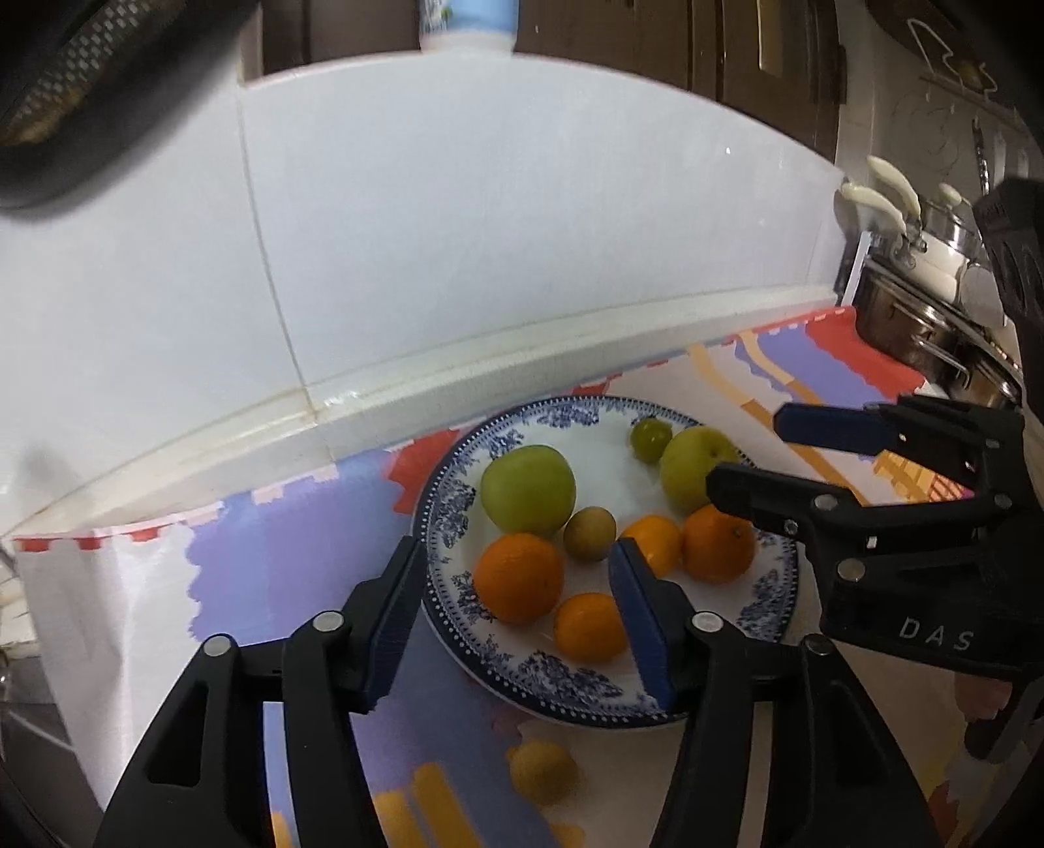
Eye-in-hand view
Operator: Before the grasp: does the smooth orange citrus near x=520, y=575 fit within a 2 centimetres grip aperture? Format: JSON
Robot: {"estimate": false}
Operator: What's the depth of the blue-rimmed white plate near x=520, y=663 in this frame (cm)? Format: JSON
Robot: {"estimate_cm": 15}
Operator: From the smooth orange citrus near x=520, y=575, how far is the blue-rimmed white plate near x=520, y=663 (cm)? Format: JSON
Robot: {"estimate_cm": 4}
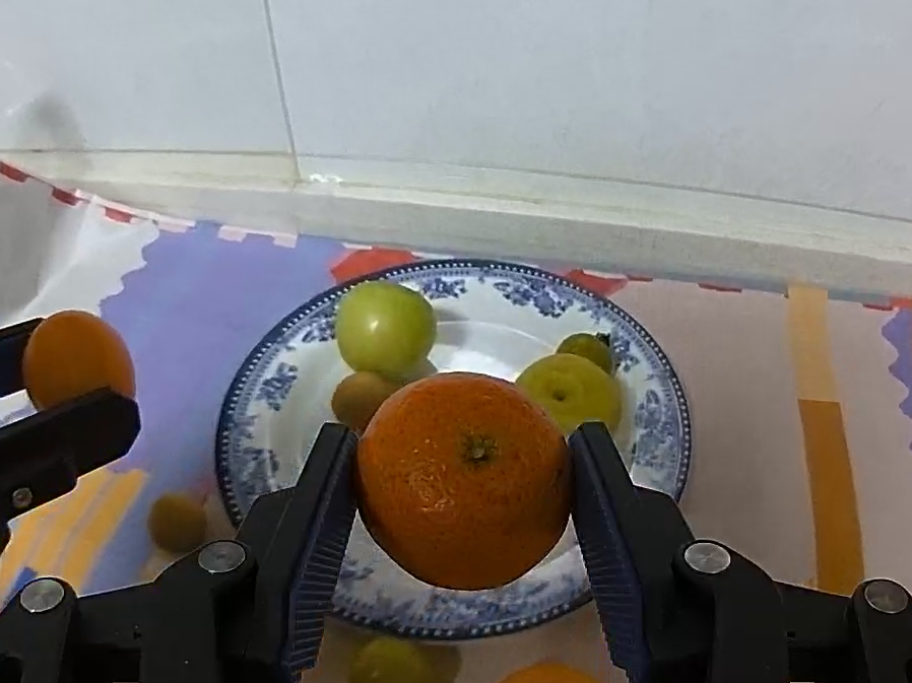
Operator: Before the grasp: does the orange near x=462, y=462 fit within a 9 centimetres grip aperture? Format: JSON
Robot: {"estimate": true}
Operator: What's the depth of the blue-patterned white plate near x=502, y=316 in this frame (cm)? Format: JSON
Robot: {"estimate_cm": 34}
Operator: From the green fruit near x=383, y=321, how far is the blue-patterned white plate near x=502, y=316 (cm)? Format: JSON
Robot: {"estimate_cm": 8}
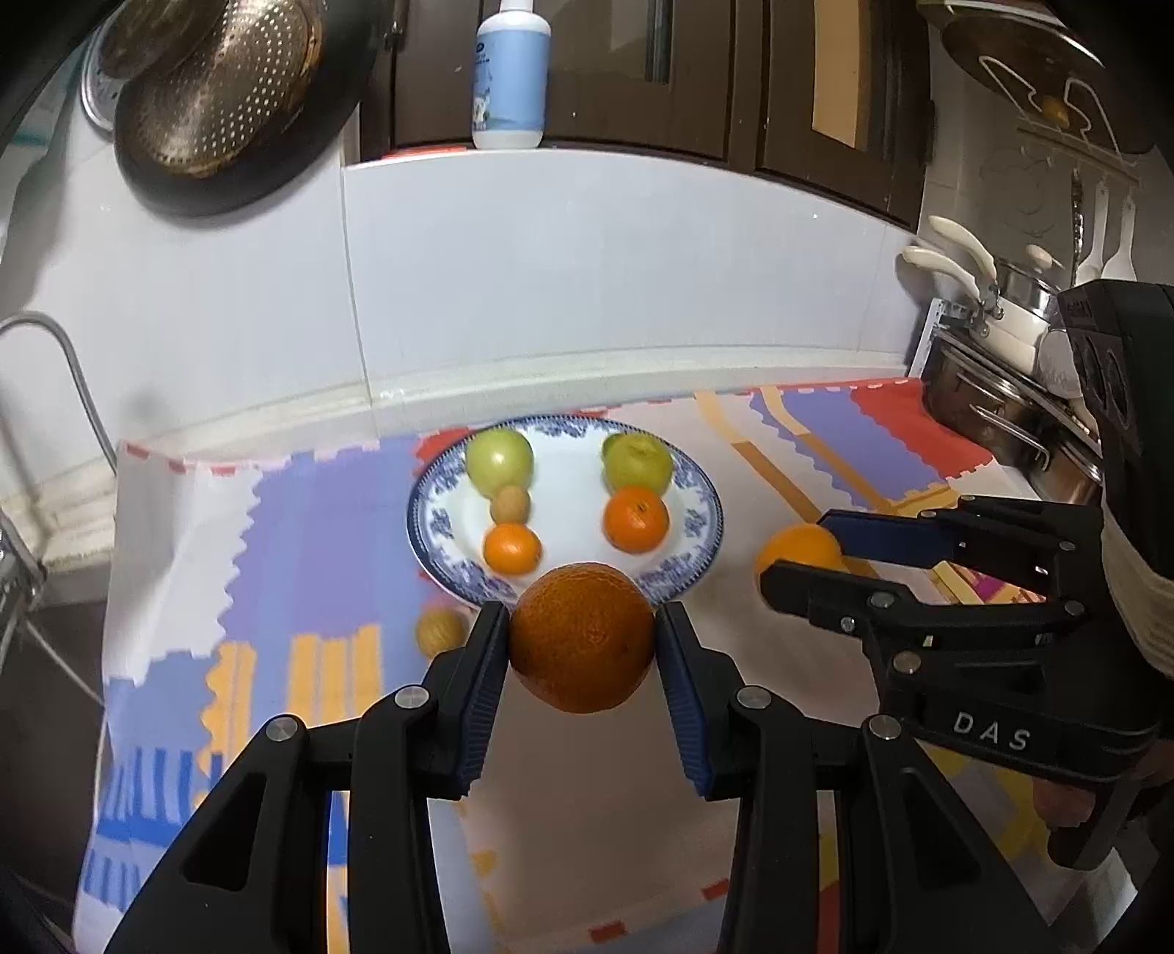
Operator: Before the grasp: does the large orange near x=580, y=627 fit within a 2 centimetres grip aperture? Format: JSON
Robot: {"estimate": false}
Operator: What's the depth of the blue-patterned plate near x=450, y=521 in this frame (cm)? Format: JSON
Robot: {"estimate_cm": 30}
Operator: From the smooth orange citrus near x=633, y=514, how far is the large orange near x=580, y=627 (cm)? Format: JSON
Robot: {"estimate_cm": 17}
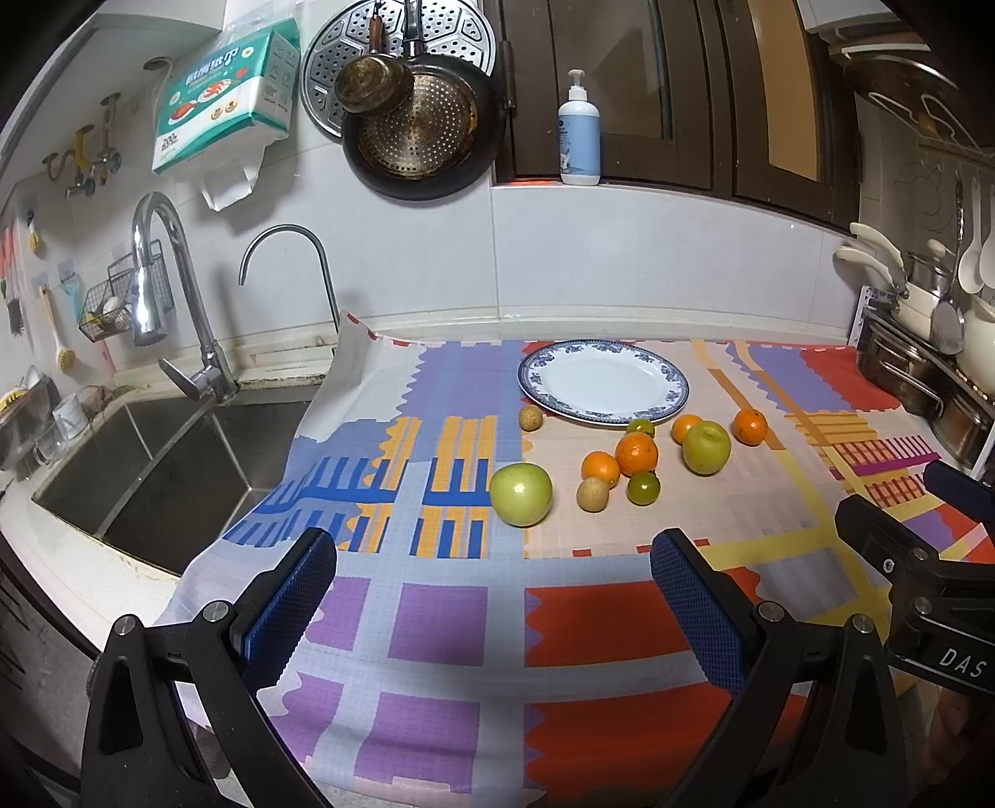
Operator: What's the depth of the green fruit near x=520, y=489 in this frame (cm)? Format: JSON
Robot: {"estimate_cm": 28}
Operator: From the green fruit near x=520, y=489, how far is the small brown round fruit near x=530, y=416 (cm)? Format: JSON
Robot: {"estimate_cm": 13}
